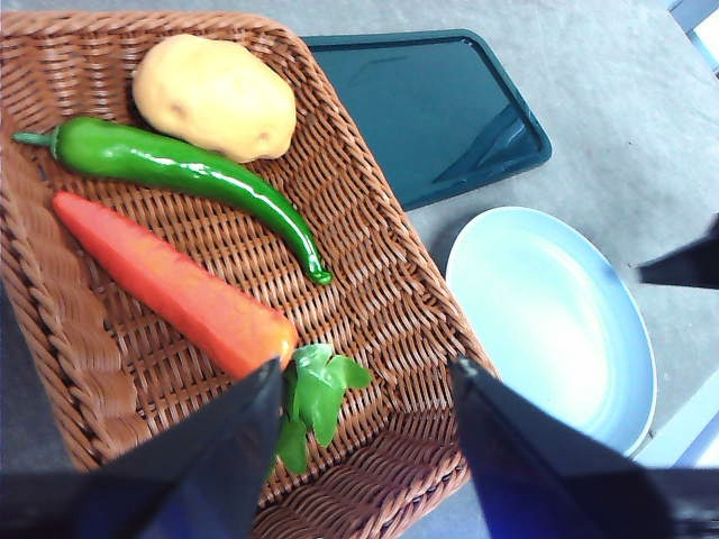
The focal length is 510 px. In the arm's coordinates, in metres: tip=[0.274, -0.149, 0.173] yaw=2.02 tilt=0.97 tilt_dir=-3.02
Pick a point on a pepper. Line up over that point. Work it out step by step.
Pepper: pixel (93, 146)
Going straight down, the gripper lands at: (235, 472)
Error right in the picture ~ -0.100 m
Error up in the picture ~ 0.143 m
Picture right, in the arm's axes = (cos(yaw), sin(yaw)) = (cos(2.02), sin(2.02)) = (-0.434, 0.901)
Picture up, in the arm's axes = (-sin(yaw), cos(yaw)) = (-0.901, -0.434)
Move = error right * picture right + error up * picture up = -0.100 * (-0.434, 0.901) + 0.143 * (-0.901, -0.434) = (-0.085, -0.152) m
Goal = tip + move = (0.274, -0.149) + (-0.085, -0.152) = (0.189, -0.301) m
Distance to move = sqrt((-0.085)**2 + (-0.152)**2) = 0.174 m
Lined up to begin with (within 0.02 m)? 0.174 >= 0.02, so no
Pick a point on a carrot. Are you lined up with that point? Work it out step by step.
Carrot: pixel (243, 334)
Going straight down, the gripper lands at: (235, 472)
Error right in the picture ~ -0.015 m
Error up in the picture ~ 0.053 m
Picture right, in the arm's axes = (cos(yaw), sin(yaw)) = (cos(2.02), sin(2.02)) = (-0.434, 0.901)
Picture up, in the arm's axes = (-sin(yaw), cos(yaw)) = (-0.901, -0.434)
Move = error right * picture right + error up * picture up = -0.015 * (-0.434, 0.901) + 0.053 * (-0.901, -0.434) = (-0.041, -0.037) m
Goal = tip + move = (0.274, -0.149) + (-0.041, -0.037) = (0.233, -0.186) m
Distance to move = sqrt((-0.041)**2 + (-0.037)**2) = 0.055 m
Lined up (within 0.02 m)? 0.055 >= 0.02, so no
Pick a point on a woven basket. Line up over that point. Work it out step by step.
Woven basket: pixel (124, 376)
Going straight down, the gripper lands at: (235, 472)
Error right in the picture ~ -0.061 m
Error up in the picture ~ 0.035 m
Picture right, in the arm's axes = (cos(yaw), sin(yaw)) = (cos(2.02), sin(2.02)) = (-0.434, 0.901)
Picture up, in the arm's axes = (-sin(yaw), cos(yaw)) = (-0.901, -0.434)
Move = error right * picture right + error up * picture up = -0.061 * (-0.434, 0.901) + 0.035 * (-0.901, -0.434) = (-0.005, -0.070) m
Goal = tip + move = (0.274, -0.149) + (-0.005, -0.070) = (0.269, -0.219) m
Distance to move = sqrt((-0.005)**2 + (-0.070)**2) = 0.070 m
Lined up to begin with (within 0.02 m)? 0.070 >= 0.02, so no
